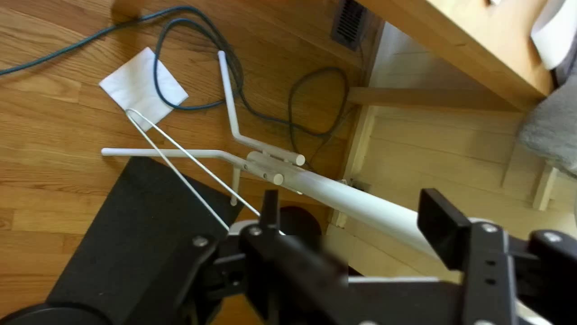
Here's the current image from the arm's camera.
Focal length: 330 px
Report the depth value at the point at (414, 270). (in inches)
44.2 in
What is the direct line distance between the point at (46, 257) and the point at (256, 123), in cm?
69.5 cm
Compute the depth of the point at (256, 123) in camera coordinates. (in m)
1.117 m
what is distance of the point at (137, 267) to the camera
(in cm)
98.3 cm
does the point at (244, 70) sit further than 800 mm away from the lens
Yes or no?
Yes
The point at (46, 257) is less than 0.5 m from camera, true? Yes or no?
No
